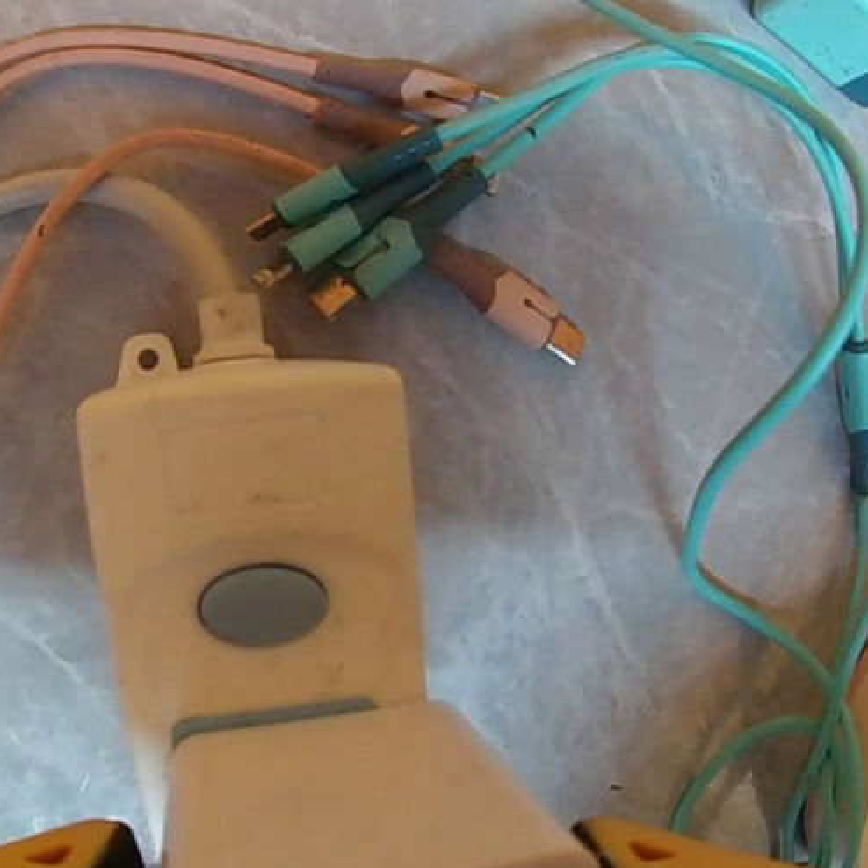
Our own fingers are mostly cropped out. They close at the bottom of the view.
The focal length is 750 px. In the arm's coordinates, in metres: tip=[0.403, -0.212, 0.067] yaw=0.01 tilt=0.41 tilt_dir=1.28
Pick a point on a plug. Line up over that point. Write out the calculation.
Plug: at (840, 6)
Spot straight below the gripper: (353, 841)
Error right in the image ≈ 0.122 m
Error up in the image ≈ 0.160 m
Image right, in the arm's axes = (cos(yaw), sin(yaw)) = (cos(0.01), sin(0.01)) = (1.000, 0.010)
Image up, in the arm's axes = (-sin(yaw), cos(yaw)) = (-0.010, 1.000)
Move = error right * image right + error up * image up = 0.122 * (1.000, 0.010) + 0.160 * (-0.010, 1.000) = (0.120, 0.161) m
Target = tip + move = (0.403, -0.212) + (0.120, 0.161) = (0.523, -0.051) m
Distance to move = sqrt(0.120^2 + 0.161^2) = 0.201 m
Lined up already (within 0.02 m)? 0.201 >= 0.02, so no
